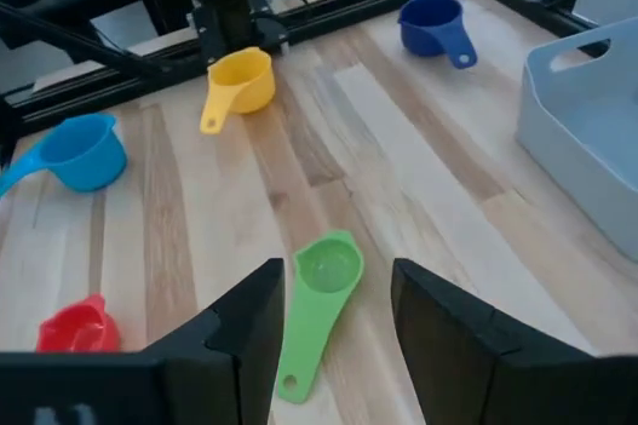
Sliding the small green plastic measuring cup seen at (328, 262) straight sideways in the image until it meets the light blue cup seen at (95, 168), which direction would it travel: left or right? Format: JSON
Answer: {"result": "left"}
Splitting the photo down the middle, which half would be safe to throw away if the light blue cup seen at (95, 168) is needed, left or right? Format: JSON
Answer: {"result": "right"}
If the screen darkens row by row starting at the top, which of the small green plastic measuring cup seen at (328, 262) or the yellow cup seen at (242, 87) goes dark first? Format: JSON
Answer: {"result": "the yellow cup"}
